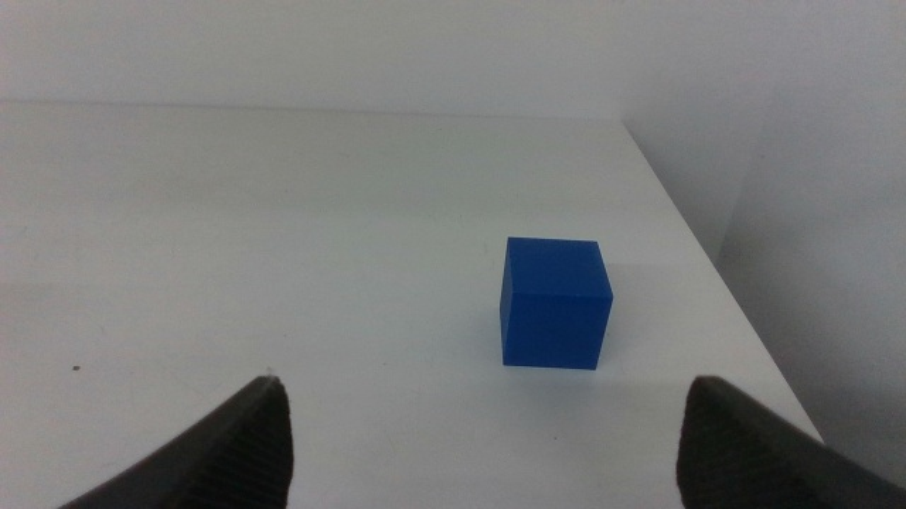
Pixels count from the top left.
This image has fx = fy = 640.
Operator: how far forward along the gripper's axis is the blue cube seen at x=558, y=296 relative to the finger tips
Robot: Around 17.9 centimeters forward.
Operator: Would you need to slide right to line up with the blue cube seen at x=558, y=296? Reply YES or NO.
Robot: YES
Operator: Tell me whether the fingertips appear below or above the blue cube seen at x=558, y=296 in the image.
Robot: The fingertips appear below the blue cube seen at x=558, y=296 in the image.
